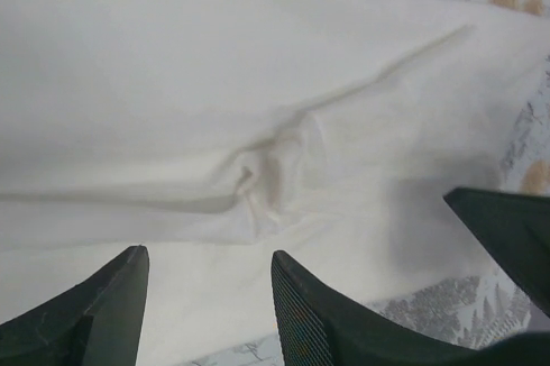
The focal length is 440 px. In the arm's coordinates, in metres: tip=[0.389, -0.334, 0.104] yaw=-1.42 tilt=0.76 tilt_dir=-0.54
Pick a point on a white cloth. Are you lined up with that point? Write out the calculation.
White cloth: pixel (80, 95)
Spot straight below the gripper: (122, 198)
Error right in the image ~ -0.016 m
Error up in the image ~ 0.050 m
Image right, in the arm's axes = (cos(yaw), sin(yaw)) = (cos(-1.42), sin(-1.42)) = (0.150, -0.989)
Image up, in the arm's axes = (-sin(yaw), cos(yaw)) = (0.989, 0.150)
Move = error right * image right + error up * image up = -0.016 * (0.150, -0.989) + 0.050 * (0.989, 0.150) = (0.047, 0.023) m
New position = tip + move = (0.389, -0.334) + (0.047, 0.023) = (0.436, -0.311) m
Distance to move = sqrt(0.047**2 + 0.023**2) = 0.052 m
Lined up (within 0.02 m)? 0.052 >= 0.02, so no
